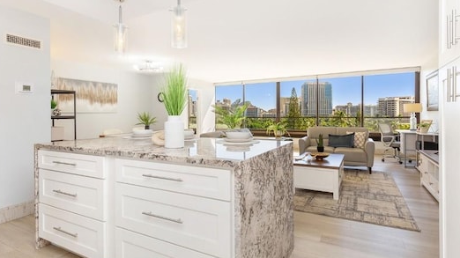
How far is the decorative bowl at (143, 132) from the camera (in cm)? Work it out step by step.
Edge pixels: (131, 132), (152, 132)
Real size ≈ 19.2 cm
Size in the image = 152 − 131 = 21 px
Focal length ≈ 260 px
Distance = focal length × real size ÷ size in the image = 260 × 19.2 ÷ 21 = 237.7 cm
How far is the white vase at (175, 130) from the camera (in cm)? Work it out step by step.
Edge pixels: (174, 115), (174, 148)
Real size ≈ 22.2 cm
Size in the image = 148 − 115 = 33 px
Distance = focal length × real size ÷ size in the image = 260 × 22.2 ÷ 33 = 174.9 cm
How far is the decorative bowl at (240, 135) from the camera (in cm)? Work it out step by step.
Edge pixels: (225, 134), (252, 134)
Real size ≈ 19.6 cm
Size in the image = 252 − 225 = 27 px
Distance = focal length × real size ÷ size in the image = 260 × 19.6 ÷ 27 = 188.7 cm
